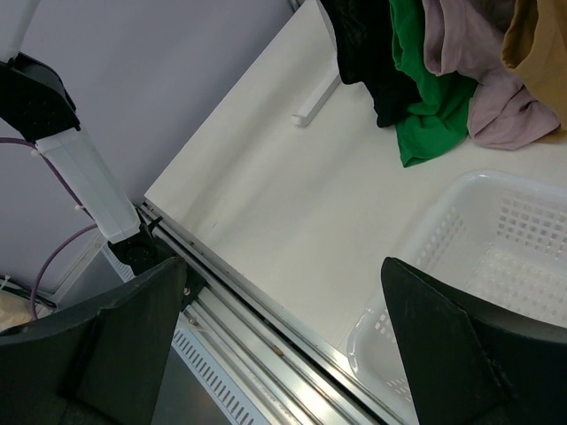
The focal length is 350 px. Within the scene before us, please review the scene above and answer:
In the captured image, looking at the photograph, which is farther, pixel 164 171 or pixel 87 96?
pixel 164 171

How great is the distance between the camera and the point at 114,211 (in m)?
0.514

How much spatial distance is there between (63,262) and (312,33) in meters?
0.838

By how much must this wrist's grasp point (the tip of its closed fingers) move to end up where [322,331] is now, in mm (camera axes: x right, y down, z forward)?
(51, 142, 336)

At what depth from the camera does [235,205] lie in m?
0.692

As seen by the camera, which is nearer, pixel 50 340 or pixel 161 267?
pixel 50 340

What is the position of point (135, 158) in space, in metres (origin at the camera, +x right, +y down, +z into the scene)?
(-0.380, -0.147, 0.869)

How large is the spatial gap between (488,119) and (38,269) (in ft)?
3.186

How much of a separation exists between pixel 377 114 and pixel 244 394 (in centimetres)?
49.3

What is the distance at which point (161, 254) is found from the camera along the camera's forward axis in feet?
2.061

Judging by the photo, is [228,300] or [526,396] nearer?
[526,396]

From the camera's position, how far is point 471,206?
39.4 centimetres

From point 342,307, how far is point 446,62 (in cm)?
35.2

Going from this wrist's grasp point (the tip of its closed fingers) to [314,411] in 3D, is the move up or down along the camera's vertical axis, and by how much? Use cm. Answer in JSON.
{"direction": "down", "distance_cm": 22.8}

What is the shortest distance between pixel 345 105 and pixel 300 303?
1.302 feet

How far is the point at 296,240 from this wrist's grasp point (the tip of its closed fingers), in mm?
433

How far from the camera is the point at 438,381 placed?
0.309 ft

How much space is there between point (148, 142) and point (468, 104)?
2.356 feet

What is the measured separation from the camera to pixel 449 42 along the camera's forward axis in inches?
16.36

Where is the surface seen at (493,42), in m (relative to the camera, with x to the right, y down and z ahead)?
(0.253, -0.213, 0.420)

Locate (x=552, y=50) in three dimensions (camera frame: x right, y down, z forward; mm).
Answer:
(263, -164, 341)

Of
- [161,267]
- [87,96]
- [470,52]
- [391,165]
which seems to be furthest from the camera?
[87,96]

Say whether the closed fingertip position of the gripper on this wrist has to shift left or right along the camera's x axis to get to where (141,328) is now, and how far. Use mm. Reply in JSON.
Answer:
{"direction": "left", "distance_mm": 41}

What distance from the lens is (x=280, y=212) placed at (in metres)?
0.629

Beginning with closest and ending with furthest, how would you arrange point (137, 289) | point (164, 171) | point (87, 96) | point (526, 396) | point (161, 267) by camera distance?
point (526, 396)
point (137, 289)
point (161, 267)
point (87, 96)
point (164, 171)

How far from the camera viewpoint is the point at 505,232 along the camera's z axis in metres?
0.407

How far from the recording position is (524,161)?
0.465 metres
